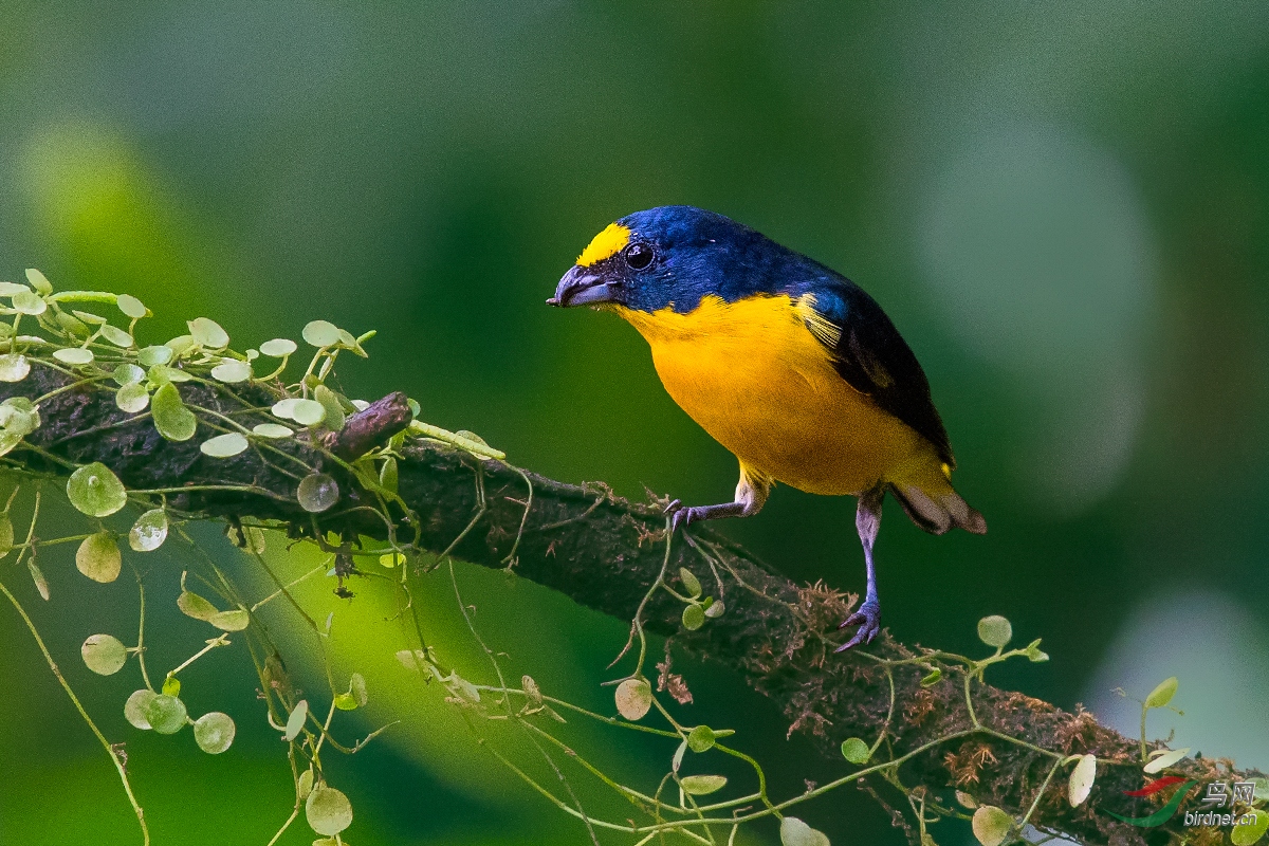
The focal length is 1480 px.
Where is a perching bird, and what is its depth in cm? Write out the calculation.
Location: (779, 369)
Opposite edges: (611, 224), (981, 533)
Size in pixels = sqrt((981 - 611)^2 + (533 - 224)^2) = 482 px
True size: about 9.6 cm
Distance from the camera = focal length * true size / size in pixels = 1480 * 9.6 / 482 = 29.5 cm
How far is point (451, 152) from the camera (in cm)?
37.8
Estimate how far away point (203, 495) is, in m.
0.225
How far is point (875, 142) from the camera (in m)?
0.380
